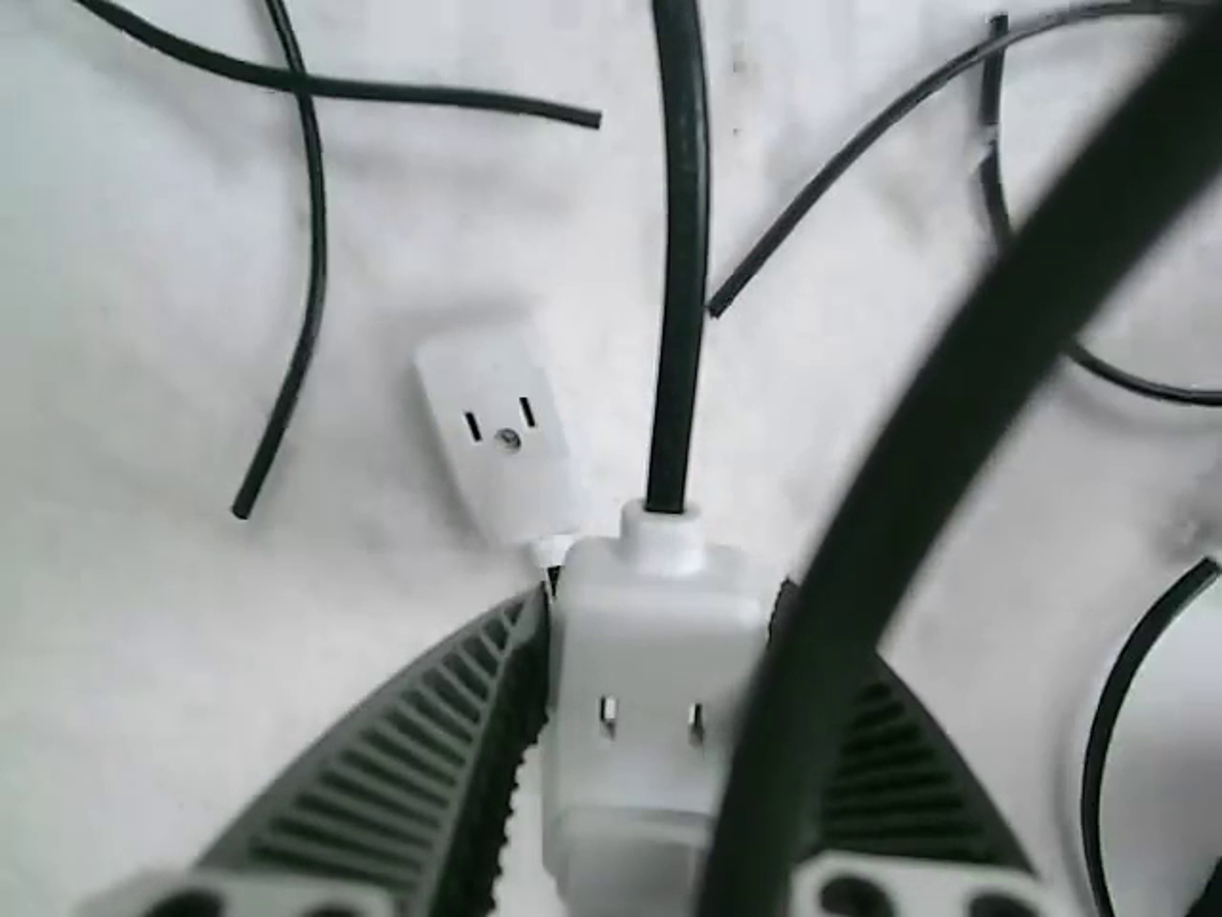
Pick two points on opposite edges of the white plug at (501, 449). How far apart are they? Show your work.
Real size ≈ 3.0 cm
Opposite edges: (450, 466), (564, 429)
Size in the image = √((564 − 450)² + (466 − 429)²) = 120 px
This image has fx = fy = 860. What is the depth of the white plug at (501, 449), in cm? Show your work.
Distance = focal length × real size / size in the image = 860 × 3.0 / 120 = 21.5 cm
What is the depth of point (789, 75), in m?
0.19
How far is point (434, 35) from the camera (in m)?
0.19
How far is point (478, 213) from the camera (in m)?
0.20
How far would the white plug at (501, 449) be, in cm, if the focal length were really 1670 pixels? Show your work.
Distance = focal length × real size / size in the image = 1670 × 3.0 / 120 = 41.8 cm
